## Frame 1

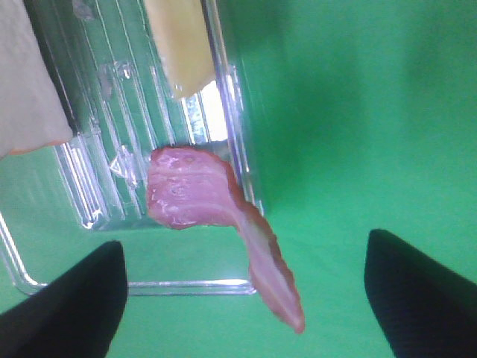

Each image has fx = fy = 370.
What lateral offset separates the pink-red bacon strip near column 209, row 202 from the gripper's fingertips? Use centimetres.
1.4 cm to the left
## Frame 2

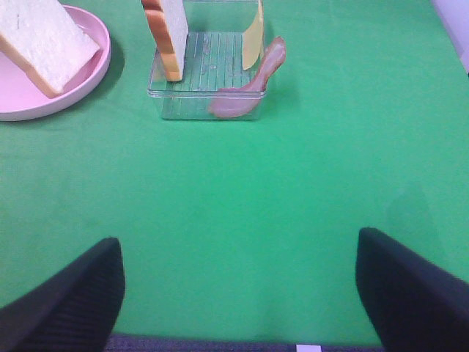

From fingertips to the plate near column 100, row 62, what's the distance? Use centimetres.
43.2 cm
